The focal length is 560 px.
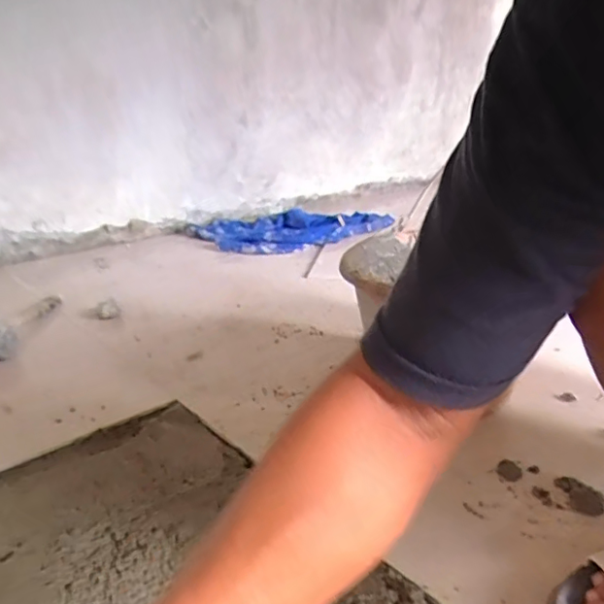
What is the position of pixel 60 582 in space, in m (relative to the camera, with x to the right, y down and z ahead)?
(-0.213, 0.247, 0.492)

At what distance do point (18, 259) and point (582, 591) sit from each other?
149.8cm

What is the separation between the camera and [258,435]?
68.5cm

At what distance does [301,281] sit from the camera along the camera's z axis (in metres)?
1.250

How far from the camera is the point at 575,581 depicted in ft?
1.488

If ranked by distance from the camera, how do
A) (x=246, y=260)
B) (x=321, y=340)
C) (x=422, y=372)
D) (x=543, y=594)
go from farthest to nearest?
(x=246, y=260)
(x=321, y=340)
(x=543, y=594)
(x=422, y=372)

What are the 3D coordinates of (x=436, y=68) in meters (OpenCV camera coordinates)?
(0.556, -0.965, 2.304)

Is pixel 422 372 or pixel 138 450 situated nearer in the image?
pixel 422 372

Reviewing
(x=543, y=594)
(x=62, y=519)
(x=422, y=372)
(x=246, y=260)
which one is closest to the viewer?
(x=422, y=372)

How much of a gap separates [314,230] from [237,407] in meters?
0.927

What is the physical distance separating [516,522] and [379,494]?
33.8cm

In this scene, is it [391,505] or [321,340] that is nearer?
[391,505]

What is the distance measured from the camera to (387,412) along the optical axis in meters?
0.281

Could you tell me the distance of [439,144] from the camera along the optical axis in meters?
2.466

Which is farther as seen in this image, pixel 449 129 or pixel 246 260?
pixel 449 129

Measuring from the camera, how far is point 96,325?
1.067m

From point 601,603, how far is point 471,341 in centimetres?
31.8

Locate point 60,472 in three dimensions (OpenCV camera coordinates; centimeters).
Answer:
(-27.5, 19.4, 63.6)

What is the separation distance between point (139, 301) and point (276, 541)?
0.968 metres

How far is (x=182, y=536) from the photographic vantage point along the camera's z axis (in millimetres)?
546

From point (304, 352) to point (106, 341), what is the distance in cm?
38.6

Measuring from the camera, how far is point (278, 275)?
51.12 inches

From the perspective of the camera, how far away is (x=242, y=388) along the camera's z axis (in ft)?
2.605
